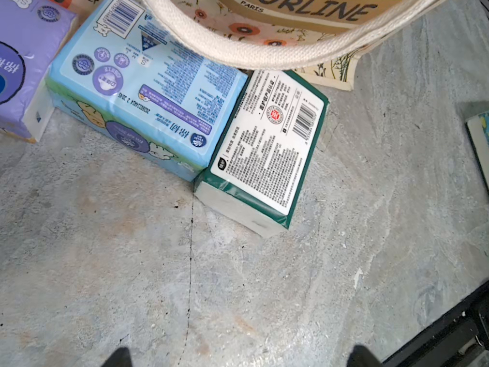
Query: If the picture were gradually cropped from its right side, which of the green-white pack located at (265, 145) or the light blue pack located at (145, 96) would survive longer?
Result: the light blue pack
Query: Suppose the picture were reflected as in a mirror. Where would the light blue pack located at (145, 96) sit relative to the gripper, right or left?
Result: right
